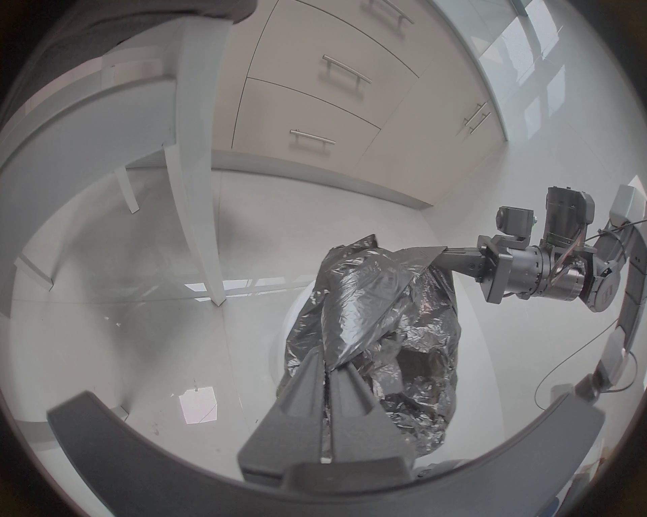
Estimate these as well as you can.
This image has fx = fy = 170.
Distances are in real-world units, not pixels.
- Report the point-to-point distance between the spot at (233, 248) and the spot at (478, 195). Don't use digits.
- One hundred twenty-nine centimetres
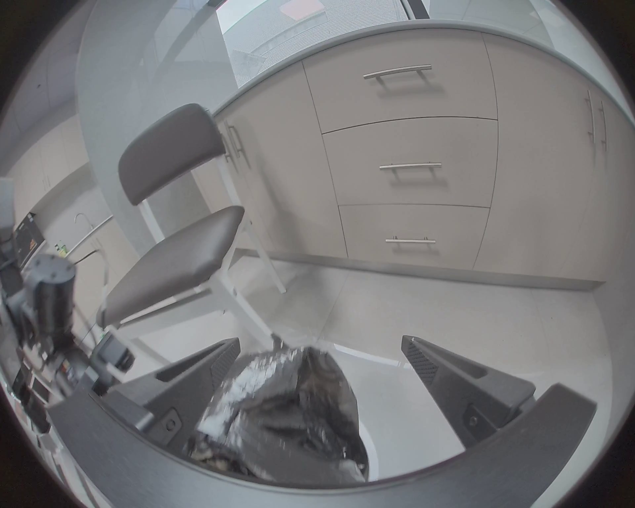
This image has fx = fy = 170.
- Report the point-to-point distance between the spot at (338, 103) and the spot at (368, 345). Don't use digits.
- Sixty-nine centimetres
